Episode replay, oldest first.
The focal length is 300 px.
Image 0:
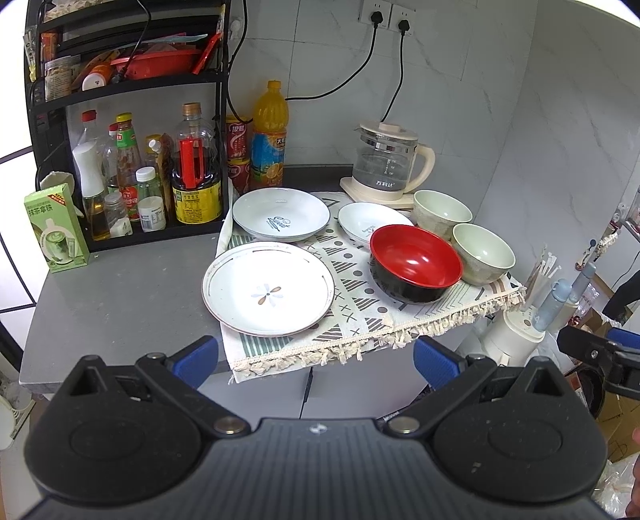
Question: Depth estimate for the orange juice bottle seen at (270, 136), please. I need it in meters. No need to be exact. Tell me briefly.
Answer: Depth: 0.62 metres.

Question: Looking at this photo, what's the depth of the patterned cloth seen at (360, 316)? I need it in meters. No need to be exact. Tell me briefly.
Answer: About 0.46 metres from the camera.

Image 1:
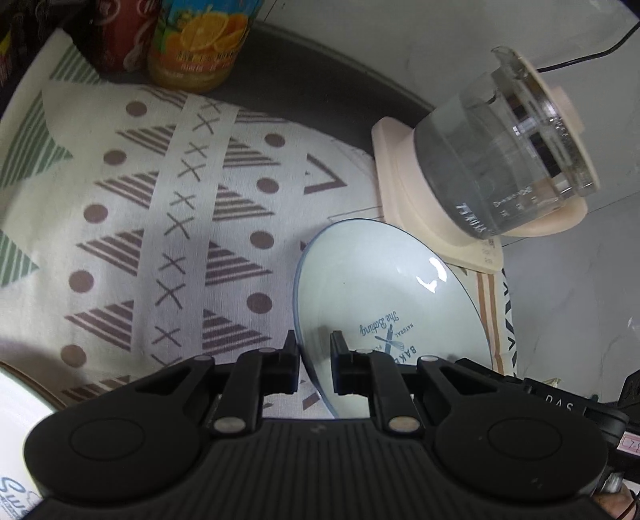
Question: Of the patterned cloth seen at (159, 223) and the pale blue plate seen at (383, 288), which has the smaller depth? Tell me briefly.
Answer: The patterned cloth is closer to the camera.

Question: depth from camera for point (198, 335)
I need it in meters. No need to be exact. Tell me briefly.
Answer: About 0.17 metres from the camera.

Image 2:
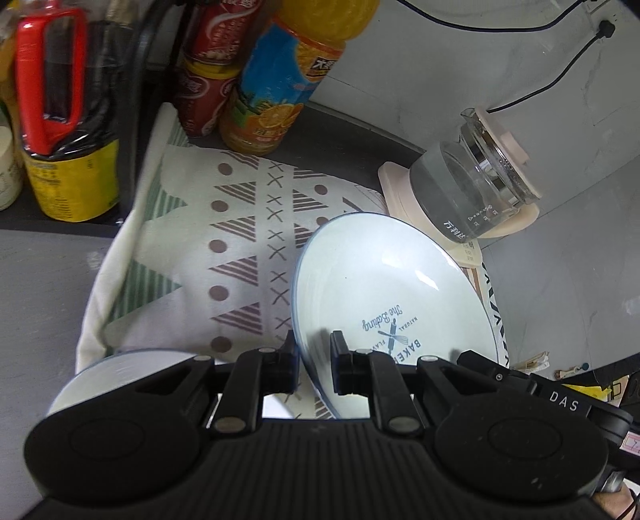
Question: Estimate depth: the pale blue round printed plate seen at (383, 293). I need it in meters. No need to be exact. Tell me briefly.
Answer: Close to 0.21 metres.

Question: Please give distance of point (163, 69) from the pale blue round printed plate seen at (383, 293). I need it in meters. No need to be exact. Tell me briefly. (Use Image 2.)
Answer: Roughly 0.33 metres in a straight line.

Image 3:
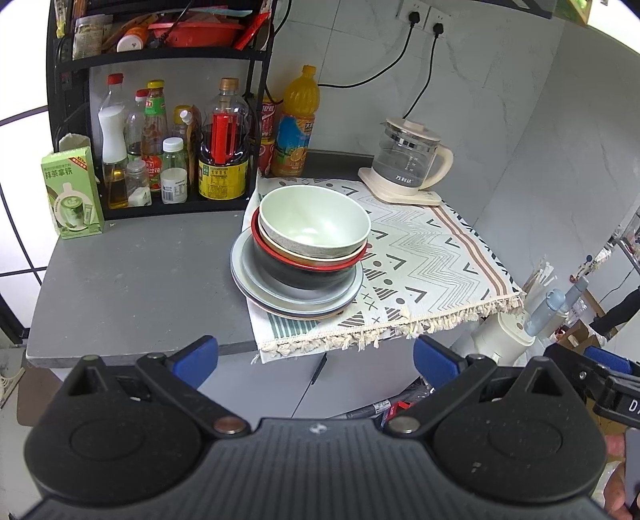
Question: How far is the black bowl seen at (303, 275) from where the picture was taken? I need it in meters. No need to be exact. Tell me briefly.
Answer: Close to 0.38 metres.

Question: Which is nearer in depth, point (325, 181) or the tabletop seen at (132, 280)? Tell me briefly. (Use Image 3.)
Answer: The tabletop seen at (132, 280) is closer to the camera.

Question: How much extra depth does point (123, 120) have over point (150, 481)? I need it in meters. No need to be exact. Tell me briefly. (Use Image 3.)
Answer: Looks like 0.37 metres.

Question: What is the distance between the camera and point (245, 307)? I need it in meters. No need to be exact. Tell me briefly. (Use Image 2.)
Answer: The depth is 0.26 metres.

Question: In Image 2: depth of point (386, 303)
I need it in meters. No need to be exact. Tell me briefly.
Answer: It's 0.20 metres away.

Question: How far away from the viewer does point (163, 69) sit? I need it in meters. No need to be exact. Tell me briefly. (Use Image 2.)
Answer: Its depth is about 0.25 metres.

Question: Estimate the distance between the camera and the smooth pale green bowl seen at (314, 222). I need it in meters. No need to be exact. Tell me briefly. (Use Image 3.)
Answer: I'd say 0.46 metres.

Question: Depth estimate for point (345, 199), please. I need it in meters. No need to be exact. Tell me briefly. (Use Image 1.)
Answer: Depth: 0.26 metres.

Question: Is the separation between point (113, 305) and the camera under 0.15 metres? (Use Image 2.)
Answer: No

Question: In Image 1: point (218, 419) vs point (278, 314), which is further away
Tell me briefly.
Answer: point (278, 314)

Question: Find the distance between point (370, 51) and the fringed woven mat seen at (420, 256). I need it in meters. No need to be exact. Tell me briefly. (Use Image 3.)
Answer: My estimate is 0.54 metres.

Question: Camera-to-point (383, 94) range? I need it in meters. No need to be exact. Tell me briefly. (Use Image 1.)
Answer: Estimated at 0.31 metres.

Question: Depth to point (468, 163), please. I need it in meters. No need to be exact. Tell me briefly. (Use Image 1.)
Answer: The depth is 0.22 metres.

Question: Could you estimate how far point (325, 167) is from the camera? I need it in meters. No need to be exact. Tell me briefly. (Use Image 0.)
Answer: Its depth is about 0.82 metres.

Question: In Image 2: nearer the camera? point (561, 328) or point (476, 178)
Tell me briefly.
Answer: Pretty sure it's point (476, 178).

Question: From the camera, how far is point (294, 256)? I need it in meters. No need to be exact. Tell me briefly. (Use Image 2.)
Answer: Somewhere near 0.31 metres.

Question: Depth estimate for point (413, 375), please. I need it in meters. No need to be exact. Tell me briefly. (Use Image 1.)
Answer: I'd estimate 0.09 metres.

